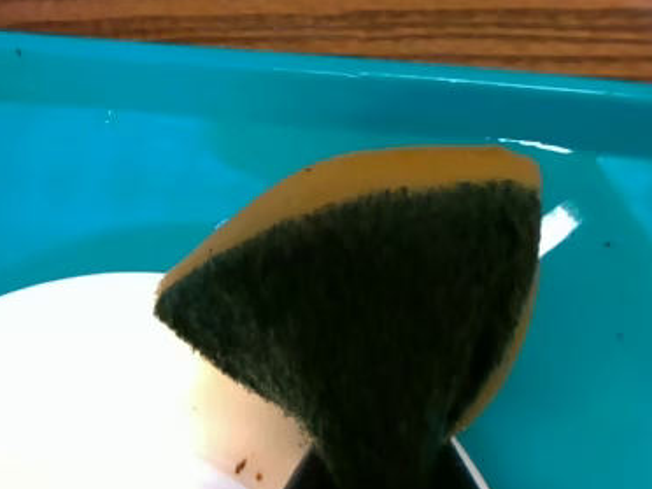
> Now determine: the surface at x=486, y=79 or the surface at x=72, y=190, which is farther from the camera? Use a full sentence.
Of the pair the surface at x=486, y=79 and the surface at x=72, y=190, the one farther out is the surface at x=72, y=190.
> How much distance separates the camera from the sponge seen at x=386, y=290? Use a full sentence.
The estimated depth of the sponge seen at x=386, y=290 from the camera is 7.1 cm.
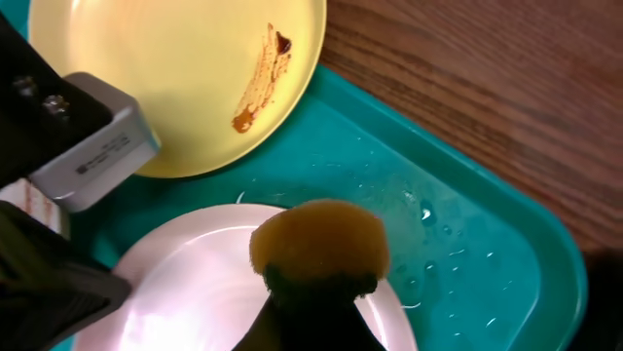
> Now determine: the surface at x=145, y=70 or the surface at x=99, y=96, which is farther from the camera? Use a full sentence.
Of the pair the surface at x=145, y=70 and the surface at x=99, y=96, the one farther out is the surface at x=145, y=70.
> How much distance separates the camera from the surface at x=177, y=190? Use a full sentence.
The estimated depth of the surface at x=177, y=190 from the camera is 20.4 cm.
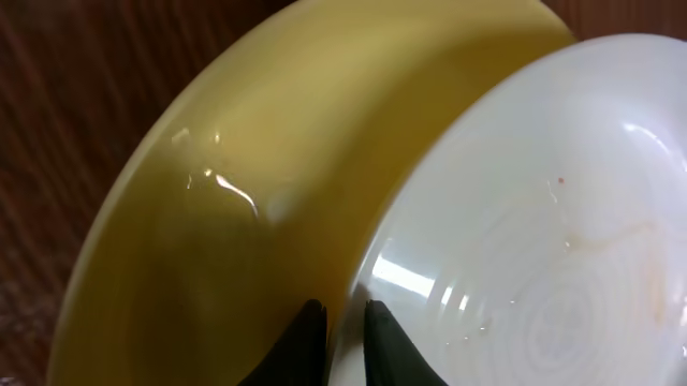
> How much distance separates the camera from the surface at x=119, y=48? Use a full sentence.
The estimated depth of the surface at x=119, y=48 from the camera is 8.7 cm.
